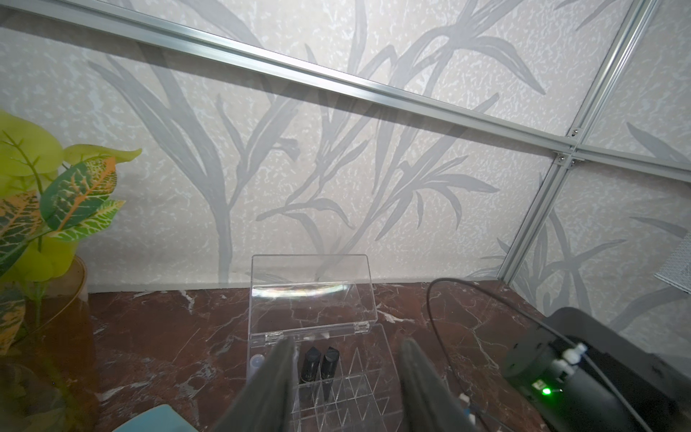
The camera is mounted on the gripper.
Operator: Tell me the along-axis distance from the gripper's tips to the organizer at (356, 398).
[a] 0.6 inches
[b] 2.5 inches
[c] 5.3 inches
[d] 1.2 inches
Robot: c
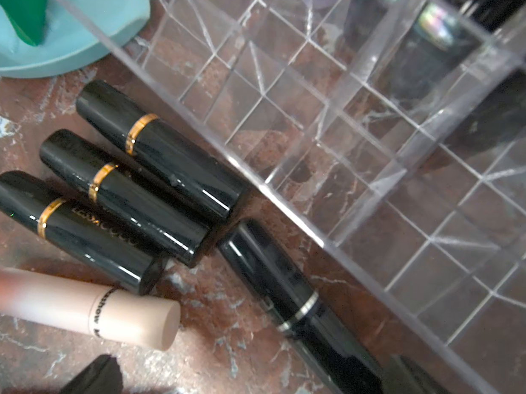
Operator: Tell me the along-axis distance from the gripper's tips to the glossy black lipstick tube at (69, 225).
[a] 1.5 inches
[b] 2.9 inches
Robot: a
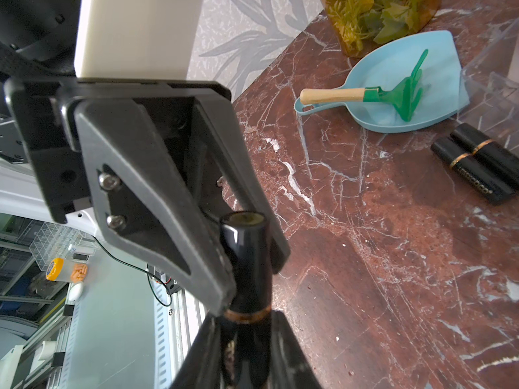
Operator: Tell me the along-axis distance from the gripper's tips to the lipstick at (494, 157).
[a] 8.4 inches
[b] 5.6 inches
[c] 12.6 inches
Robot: b
